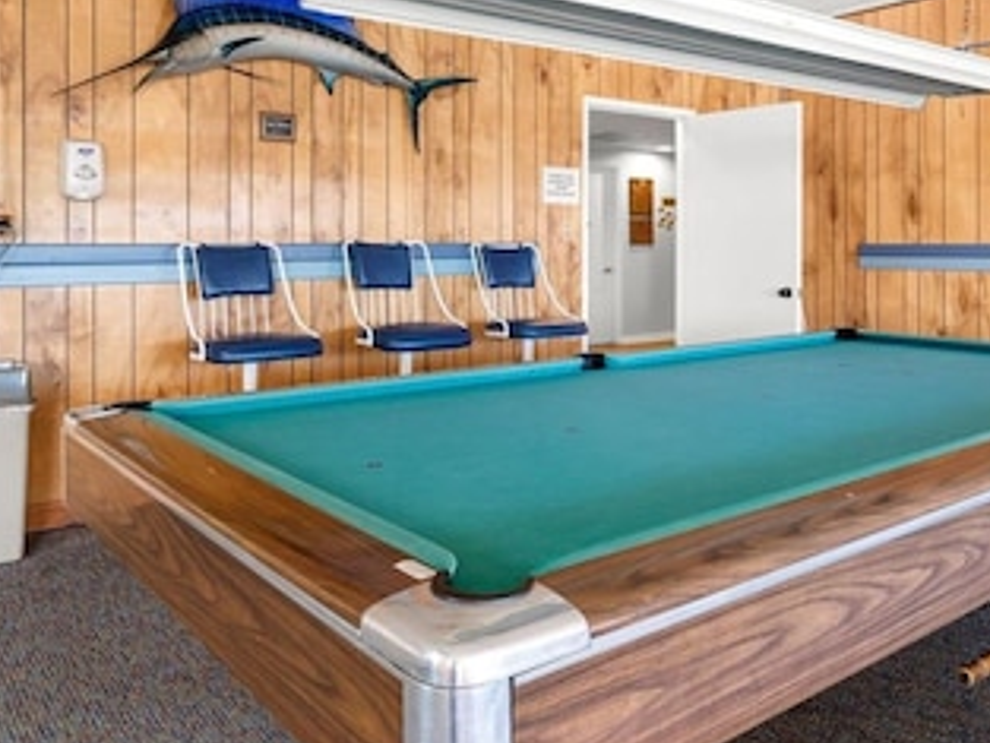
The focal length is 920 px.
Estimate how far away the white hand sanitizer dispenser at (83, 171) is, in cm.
378.8
